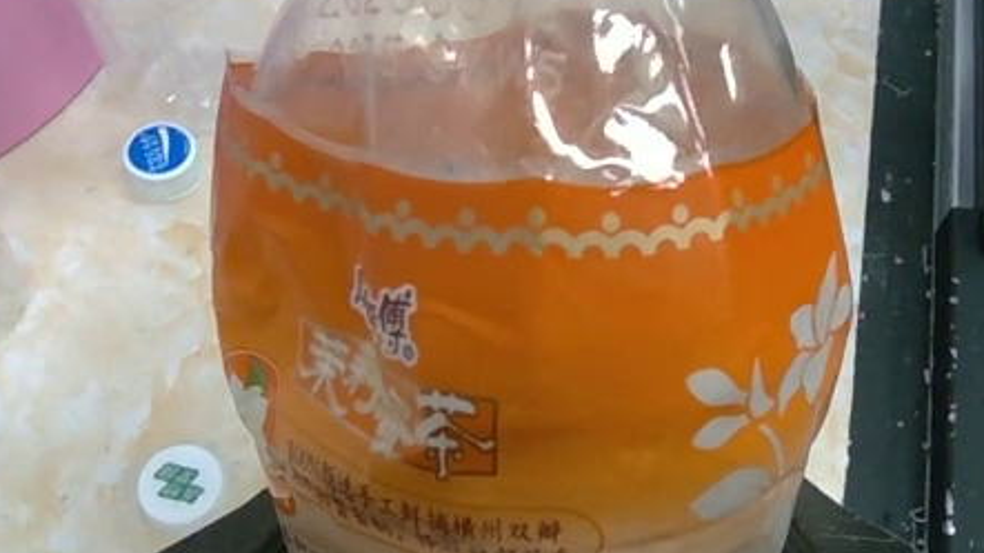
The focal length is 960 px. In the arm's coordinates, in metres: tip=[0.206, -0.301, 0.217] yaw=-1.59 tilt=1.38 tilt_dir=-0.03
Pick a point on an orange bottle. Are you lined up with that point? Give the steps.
Orange bottle: at (536, 347)
Spot straight below the gripper: (539, 446)
Offset right in the picture ≈ -0.005 m
Offset up in the picture ≈ -0.024 m (measured parallel to the ground, though from here the point appears above the landing spot)
Picture right, in the arm's axes = (cos(yaw), sin(yaw)) = (cos(-1.59), sin(-1.59)) = (-0.019, -1.000)
Picture up, in the arm's axes = (-sin(yaw), cos(yaw)) = (1.000, -0.019)
Move = offset right × picture right + offset up × picture up = -0.005 × (-0.019, -1.000) + (-0.024) × (1.000, -0.019) = (-0.024, 0.005) m
Target = tip + move = (0.206, -0.301) + (-0.024, 0.005) = (0.182, -0.296) m
Distance to move = √((-0.024)² + 0.005²) = 0.025 m
Lined up (within 0.02 m)? 0.025 ≥ 0.02, so no
